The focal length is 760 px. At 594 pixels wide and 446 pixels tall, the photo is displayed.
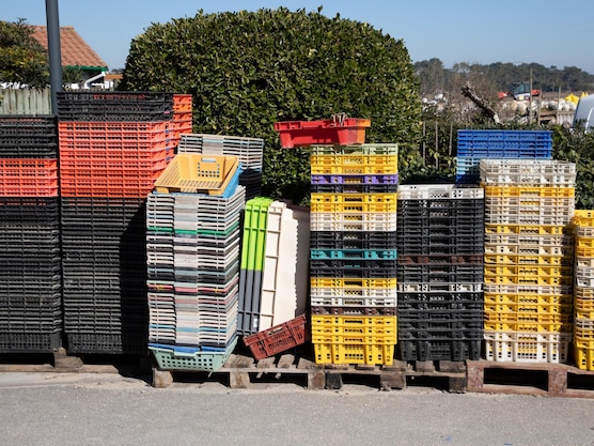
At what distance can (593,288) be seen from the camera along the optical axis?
21.7ft

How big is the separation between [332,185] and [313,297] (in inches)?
40.7

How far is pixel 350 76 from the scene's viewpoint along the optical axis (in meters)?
9.71

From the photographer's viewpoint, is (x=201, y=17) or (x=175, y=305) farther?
(x=201, y=17)

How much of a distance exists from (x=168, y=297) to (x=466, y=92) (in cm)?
1117

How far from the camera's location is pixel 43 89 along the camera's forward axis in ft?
69.4

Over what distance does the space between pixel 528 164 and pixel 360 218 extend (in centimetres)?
160

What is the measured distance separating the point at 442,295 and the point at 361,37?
4264mm

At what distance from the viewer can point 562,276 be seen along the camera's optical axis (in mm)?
6830

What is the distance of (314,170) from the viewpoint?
22.5ft

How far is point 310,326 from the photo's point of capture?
720 cm

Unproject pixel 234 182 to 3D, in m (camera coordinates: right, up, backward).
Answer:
(-0.58, 0.38, -7.14)

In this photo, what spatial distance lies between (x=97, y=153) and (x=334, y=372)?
3005 millimetres

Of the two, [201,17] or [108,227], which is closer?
[108,227]

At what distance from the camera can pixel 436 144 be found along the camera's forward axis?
43.5 ft

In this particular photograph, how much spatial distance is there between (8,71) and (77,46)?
47.7ft

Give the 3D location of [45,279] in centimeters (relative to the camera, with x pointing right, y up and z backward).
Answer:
(-242, -54, -737)

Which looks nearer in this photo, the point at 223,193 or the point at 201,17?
the point at 223,193

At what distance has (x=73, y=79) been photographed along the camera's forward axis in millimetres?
27757

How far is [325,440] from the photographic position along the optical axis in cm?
592

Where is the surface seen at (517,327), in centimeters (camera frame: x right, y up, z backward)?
(201, -95, -690)
